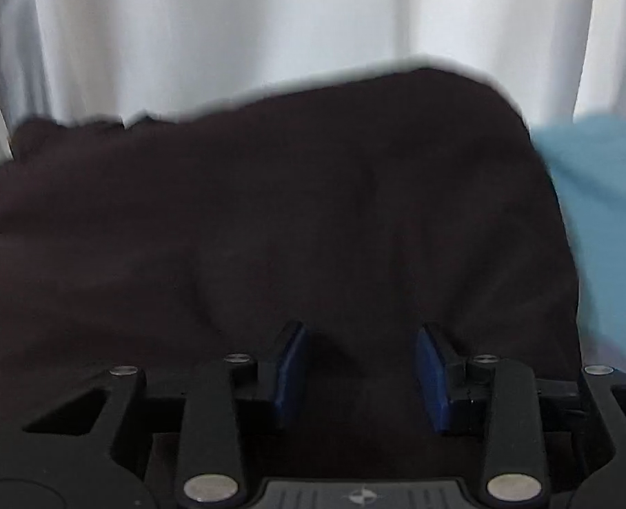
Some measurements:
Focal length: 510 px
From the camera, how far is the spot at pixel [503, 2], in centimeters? 38.3 cm or so.
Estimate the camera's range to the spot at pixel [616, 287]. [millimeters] The spot at pixel [616, 287] sits about 196 mm away.
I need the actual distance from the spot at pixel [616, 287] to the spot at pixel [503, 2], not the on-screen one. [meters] I'd say 0.302 m.
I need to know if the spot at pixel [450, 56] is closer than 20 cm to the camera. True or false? False
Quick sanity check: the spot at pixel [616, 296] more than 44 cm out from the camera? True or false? False
